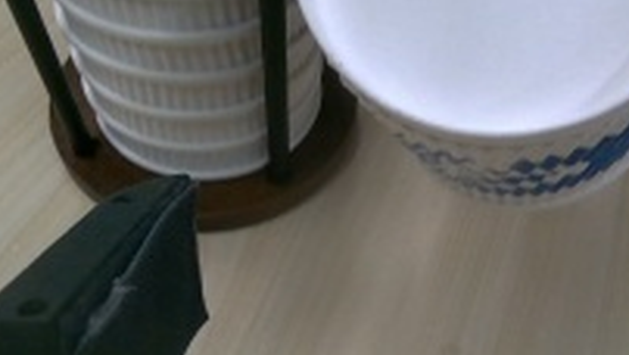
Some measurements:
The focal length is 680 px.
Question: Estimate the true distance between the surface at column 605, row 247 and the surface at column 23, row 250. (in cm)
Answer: 19.2 cm.

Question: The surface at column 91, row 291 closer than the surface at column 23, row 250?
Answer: Yes.

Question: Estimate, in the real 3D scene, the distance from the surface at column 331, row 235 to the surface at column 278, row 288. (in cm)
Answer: 2.6 cm.

